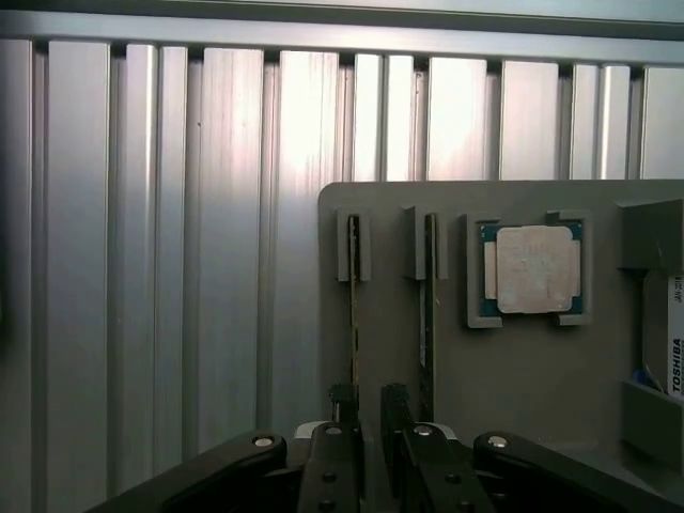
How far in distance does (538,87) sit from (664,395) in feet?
0.554

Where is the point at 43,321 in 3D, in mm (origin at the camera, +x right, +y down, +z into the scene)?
(-157, 31, 220)

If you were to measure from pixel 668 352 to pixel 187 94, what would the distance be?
0.275 metres

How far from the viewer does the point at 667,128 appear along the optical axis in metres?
0.230

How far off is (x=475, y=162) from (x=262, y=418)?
179mm

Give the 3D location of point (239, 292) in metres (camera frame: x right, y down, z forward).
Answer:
(-0.053, 0.016, 0.223)

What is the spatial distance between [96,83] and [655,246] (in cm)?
29.3

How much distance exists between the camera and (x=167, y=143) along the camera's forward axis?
0.726 ft

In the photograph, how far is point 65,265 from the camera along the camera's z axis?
0.719ft

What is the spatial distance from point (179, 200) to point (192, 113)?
47mm

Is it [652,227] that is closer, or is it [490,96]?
[652,227]

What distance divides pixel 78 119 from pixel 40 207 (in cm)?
5.1

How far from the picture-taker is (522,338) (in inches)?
8.67

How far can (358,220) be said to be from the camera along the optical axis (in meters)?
0.195

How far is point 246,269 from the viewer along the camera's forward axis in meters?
0.223

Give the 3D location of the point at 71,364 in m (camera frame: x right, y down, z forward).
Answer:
(-0.142, 0.054, 0.220)

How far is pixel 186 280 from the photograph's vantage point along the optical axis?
223 millimetres

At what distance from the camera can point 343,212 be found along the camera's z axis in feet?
0.644

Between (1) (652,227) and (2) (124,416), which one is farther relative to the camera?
(2) (124,416)

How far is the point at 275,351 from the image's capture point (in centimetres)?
22.3
